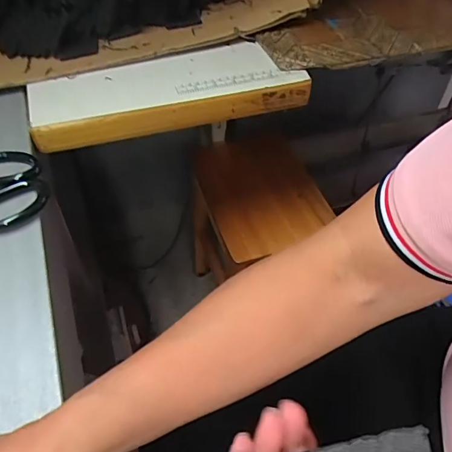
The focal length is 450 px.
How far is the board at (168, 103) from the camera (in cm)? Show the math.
Opposite edges: (30, 125), (307, 71)
Physical size ≈ 36.7 cm
Apparent size = sqrt((307 - 30)^2 + (125 - 71)^2) = 282 px
Distance from the camera = focal length * physical size / apparent size = 450 * 36.7 / 282 = 58.6 cm
